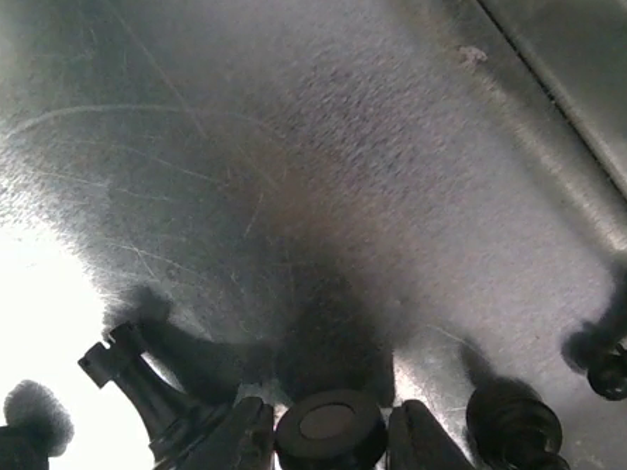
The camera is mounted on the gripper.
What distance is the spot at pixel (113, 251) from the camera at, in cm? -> It's 10.1 cm away.
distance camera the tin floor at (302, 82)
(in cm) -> Somewhere near 9.4 cm.
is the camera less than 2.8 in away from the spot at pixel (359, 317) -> No.
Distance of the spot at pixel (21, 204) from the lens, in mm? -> 100 mm, roughly.
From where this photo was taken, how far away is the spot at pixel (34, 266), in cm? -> Depth: 10.2 cm.
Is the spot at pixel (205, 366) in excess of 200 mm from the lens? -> No.
